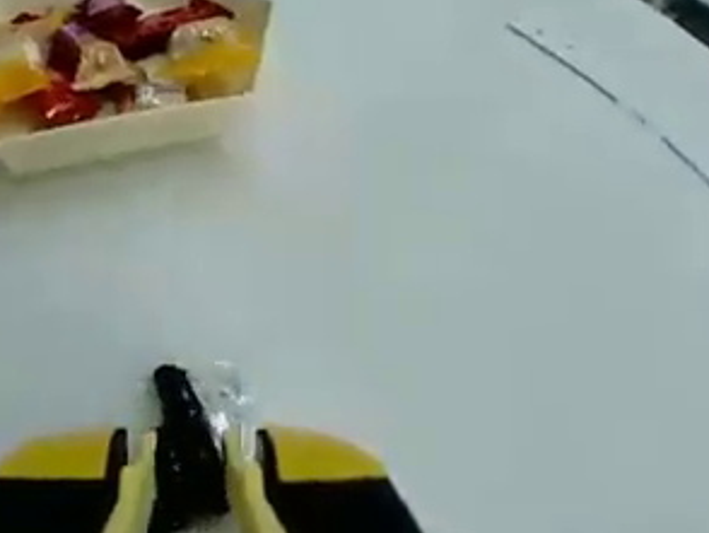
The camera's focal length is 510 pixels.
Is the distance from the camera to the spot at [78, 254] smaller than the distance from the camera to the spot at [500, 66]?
Yes
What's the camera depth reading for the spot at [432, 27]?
0.385 m
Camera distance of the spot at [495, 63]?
0.367 m
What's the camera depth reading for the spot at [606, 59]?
0.455 m
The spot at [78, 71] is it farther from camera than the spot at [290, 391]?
Yes
